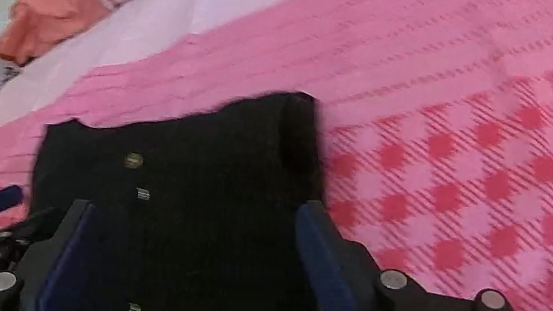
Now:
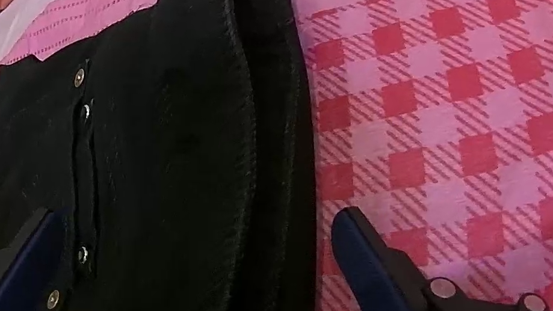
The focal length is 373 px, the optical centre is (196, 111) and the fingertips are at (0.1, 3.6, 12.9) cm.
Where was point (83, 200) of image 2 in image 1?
[134, 264]
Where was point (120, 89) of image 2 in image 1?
[172, 180]
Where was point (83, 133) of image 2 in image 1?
[136, 211]
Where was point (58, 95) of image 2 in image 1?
[111, 171]
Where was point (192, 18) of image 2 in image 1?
[244, 136]
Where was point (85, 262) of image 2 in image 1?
out of view
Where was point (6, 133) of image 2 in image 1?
[54, 192]
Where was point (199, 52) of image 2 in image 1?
[246, 162]
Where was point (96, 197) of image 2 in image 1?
[146, 264]
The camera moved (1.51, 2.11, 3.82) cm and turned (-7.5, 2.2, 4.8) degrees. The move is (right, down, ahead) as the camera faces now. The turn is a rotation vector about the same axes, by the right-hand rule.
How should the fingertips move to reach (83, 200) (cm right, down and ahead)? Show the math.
In image 1: (134, 264)
Lens distortion: large, but it mostly cancels out here
With the camera's turn undone = (134, 264) rotated by (7.5, -2.2, -4.8) degrees = (133, 215)
Shift in x = 133 - 83 = 50 px
Pixels from centre = 133 - 196 = -63 px
Depth = (focal length · move right - pixels from centre · move ahead) / shift = (373 · 1.51 - (-63) · 3.82) / 50 = (563.23 - (-240.66)) / 50 = 803.89 / 50 = 16.1 cm
Right of the camera ≈ -5.2 cm
Down from the camera ≈ 4.1 cm
Offset = (right, down, depth) - fingertips = (-5.2, 4.1, 16.1) - (0.1, 3.6, 12.9) = (-5.3, 0.5, 3.2) cm
Between the fingers? no
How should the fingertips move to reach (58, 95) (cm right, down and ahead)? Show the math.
In image 1: (111, 171)
Lens distortion: too large to triangulate
Estimated depth ≈ 19.9 cm
Right of the camera ≈ -7.8 cm
Down from the camera ≈ -0.9 cm
Offset = (right, down, depth) - fingertips = (-7.8, -0.9, 19.9) - (0.1, 3.6, 12.9) = (-7.9, -4.5, 7.0) cm
Between the fingers? no
